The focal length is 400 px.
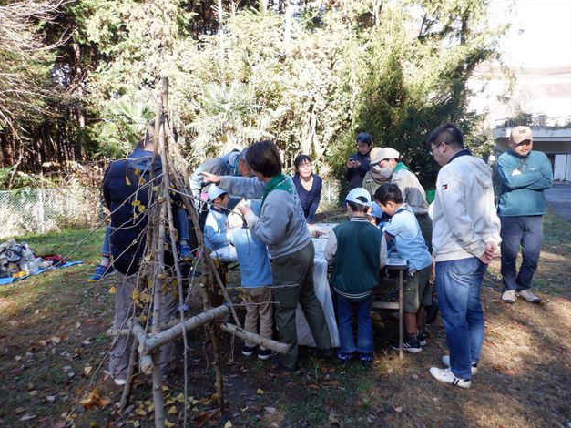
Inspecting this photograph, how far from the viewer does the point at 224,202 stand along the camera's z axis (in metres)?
3.95

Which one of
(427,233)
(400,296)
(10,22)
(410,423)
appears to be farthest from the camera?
(10,22)

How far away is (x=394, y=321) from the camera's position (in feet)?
15.1

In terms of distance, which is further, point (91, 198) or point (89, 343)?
point (91, 198)

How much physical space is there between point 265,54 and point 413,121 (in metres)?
5.77

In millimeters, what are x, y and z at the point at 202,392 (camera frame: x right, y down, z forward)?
(-675, 1450, 3245)

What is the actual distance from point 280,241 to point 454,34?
1227cm

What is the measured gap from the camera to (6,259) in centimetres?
661

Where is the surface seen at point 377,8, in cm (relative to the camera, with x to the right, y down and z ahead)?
(308, -687, 1336)

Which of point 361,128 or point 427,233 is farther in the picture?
point 361,128

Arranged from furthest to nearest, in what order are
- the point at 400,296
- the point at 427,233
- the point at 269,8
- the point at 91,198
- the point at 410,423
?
1. the point at 269,8
2. the point at 91,198
3. the point at 427,233
4. the point at 400,296
5. the point at 410,423

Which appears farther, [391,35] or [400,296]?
[391,35]

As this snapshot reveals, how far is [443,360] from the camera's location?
3.56m

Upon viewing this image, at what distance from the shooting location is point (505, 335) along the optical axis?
418 centimetres

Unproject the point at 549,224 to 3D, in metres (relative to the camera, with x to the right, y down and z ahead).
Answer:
(7.71, 0.31, 11.64)

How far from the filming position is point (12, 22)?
9.70 meters

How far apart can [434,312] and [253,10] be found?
13.7 metres

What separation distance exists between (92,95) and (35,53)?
311cm

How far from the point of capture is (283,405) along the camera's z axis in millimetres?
3057

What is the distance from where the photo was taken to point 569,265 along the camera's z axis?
22.5ft

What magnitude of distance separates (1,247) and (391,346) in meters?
6.44

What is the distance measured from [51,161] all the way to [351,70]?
1157 centimetres

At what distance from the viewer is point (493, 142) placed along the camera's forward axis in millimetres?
10756
